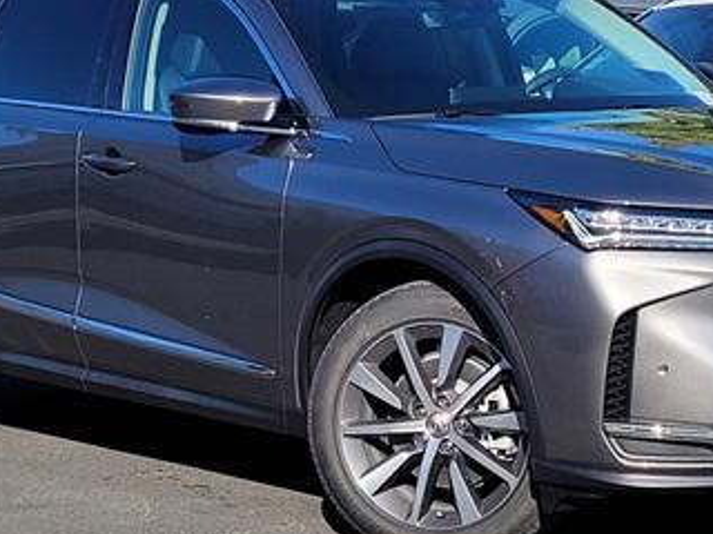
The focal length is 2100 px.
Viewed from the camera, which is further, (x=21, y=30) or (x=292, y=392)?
(x=21, y=30)

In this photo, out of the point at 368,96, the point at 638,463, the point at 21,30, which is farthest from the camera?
the point at 21,30

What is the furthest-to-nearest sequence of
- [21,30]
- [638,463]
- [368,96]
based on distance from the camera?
[21,30], [368,96], [638,463]

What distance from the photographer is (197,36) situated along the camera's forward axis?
6807 millimetres

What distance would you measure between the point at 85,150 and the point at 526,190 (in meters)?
1.87

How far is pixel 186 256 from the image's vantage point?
6.52m

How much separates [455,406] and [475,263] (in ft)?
1.43

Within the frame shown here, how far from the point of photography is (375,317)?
19.5 ft

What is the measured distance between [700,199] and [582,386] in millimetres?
569

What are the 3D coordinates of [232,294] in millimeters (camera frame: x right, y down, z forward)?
(-373, 84, 6367)

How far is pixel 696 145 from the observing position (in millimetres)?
5827

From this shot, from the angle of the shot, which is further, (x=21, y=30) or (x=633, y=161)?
(x=21, y=30)

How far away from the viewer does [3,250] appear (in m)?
7.28

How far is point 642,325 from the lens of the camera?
5.34 m

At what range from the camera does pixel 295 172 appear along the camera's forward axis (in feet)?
20.3

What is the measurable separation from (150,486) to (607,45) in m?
2.13

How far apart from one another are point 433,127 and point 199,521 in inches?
57.3

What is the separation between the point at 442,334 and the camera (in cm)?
580

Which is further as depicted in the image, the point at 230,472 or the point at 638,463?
the point at 230,472

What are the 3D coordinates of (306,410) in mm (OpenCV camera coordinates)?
(-147, 423, 6198)

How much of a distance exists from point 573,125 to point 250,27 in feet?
3.72

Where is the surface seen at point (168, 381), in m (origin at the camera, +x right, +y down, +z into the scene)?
(-0.60, 0.36, 6.67)

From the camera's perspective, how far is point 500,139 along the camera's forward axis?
19.2ft
